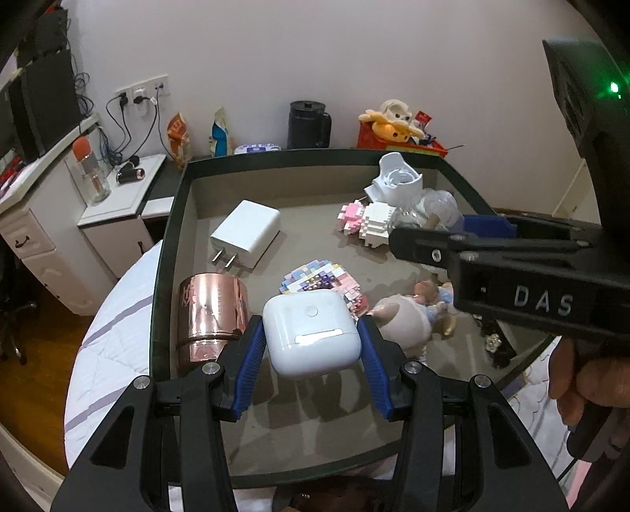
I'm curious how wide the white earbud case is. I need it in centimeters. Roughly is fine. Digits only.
4
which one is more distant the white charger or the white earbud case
white charger
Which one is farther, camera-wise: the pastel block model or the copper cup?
pastel block model
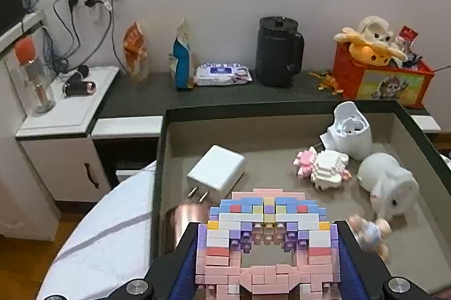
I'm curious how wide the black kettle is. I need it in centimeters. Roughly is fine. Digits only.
16
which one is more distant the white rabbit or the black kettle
black kettle
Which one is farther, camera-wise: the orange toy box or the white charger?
orange toy box
